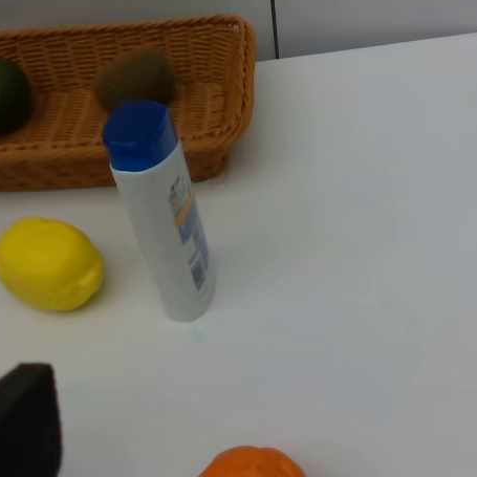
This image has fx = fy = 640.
<question>After going 10 cm forward, am I still short of the tube at (158, 210)?</question>
<answer>Yep</answer>
<question>How far apart sideways are the gripper tips and the tube at (158, 210), and in what direction? Use centimetres.</question>
<answer>Left 5.5 cm</answer>
